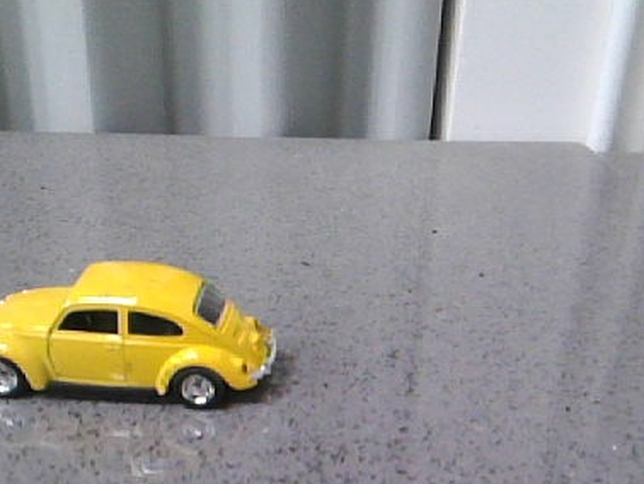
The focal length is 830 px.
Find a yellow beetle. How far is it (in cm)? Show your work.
Position in the image: (143, 324)
Edges: (114, 386), (122, 261)
Apparent size = √((122 − 114)² + (386 − 261)²) = 125 px
Physical size ≈ 4.7 cm
Depth = focal length × physical size ÷ apparent size = 830 × 4.7 ÷ 125 = 31.2 cm
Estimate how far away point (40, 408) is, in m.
0.296
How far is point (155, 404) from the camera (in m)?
0.303
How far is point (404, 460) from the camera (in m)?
0.280
